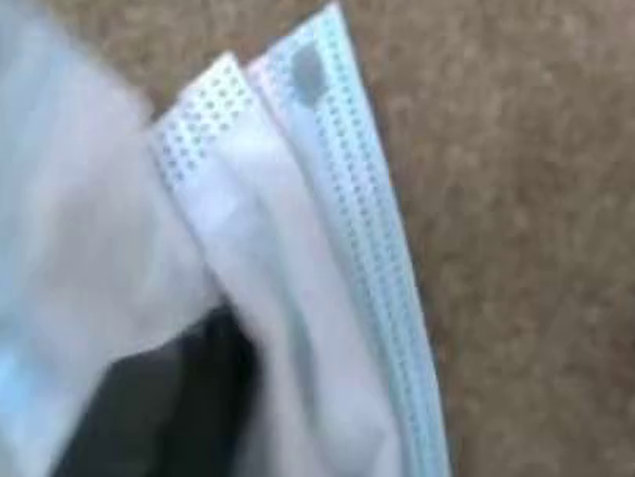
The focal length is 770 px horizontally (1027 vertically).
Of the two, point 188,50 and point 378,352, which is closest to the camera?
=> Point 378,352 is nearer.
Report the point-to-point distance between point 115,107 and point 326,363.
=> 4.9 centimetres
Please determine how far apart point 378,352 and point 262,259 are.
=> Straight line: 2.2 centimetres.
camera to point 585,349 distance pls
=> Its depth is about 12.3 centimetres.
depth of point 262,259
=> Depth: 12.6 centimetres.
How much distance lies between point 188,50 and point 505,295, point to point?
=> Approximately 6.6 centimetres.
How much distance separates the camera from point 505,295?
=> The depth is 12.7 centimetres.
